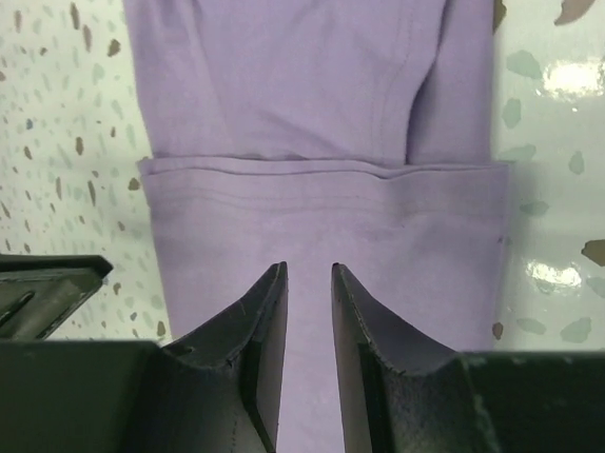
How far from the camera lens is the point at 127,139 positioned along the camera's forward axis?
0.34 m

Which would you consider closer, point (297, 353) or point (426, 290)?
point (426, 290)

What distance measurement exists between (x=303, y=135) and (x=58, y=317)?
0.578ft

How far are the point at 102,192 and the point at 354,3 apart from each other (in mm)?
295

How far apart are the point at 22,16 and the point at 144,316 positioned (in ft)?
1.02

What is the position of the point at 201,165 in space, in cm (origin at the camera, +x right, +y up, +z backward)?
(-7.0, 4.2, -28.8)

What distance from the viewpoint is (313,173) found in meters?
0.23

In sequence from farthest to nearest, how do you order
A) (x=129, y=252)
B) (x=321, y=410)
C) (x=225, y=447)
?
(x=129, y=252), (x=321, y=410), (x=225, y=447)

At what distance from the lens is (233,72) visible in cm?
24.9

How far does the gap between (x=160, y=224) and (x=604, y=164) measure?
29.6 centimetres

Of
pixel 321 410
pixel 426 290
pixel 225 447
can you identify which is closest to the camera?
pixel 225 447

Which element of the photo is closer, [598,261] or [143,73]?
[598,261]

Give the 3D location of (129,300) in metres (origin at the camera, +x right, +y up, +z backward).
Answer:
(-0.170, -0.073, -0.408)

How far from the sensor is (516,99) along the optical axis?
16.0 centimetres

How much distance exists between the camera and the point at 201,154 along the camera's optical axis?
28.6cm

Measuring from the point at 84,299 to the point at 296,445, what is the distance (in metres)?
0.18

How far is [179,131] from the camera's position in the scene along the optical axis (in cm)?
29.4

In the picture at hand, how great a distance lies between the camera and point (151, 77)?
0.982ft

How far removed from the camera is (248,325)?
8.9 centimetres

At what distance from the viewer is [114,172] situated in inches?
14.37

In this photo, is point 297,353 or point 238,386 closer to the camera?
point 238,386

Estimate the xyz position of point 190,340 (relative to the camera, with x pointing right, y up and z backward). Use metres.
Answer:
(-0.022, -0.022, -0.080)

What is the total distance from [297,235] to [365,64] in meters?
0.10
